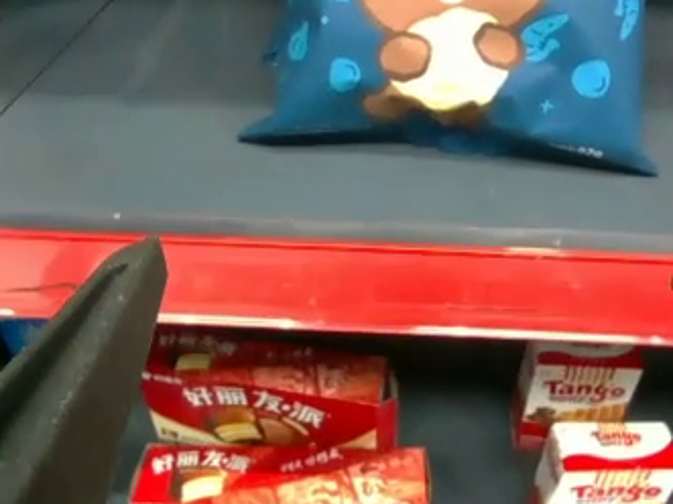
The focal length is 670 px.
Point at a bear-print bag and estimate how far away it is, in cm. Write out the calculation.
Location: (454, 45)
Edges: (269, 45), (641, 45)
Apparent span = 641 - 269 = 372 px
True span ≈ 17.6 cm
Depth = focal length · true span / apparent span = 670 · 17.6 / 372 = 31.7 cm
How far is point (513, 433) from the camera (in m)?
0.699
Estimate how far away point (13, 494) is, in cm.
7.1
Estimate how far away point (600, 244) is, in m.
0.288
